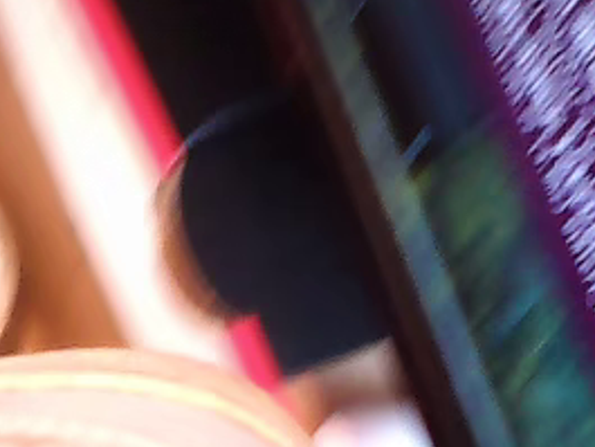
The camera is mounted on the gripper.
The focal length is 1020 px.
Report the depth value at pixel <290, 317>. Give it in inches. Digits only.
10.4

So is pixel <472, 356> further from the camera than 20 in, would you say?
no

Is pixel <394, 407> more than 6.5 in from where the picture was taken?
yes

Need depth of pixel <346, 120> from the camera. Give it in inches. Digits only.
10.9

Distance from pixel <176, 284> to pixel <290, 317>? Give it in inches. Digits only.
1.2

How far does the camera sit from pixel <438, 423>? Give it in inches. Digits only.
10.5

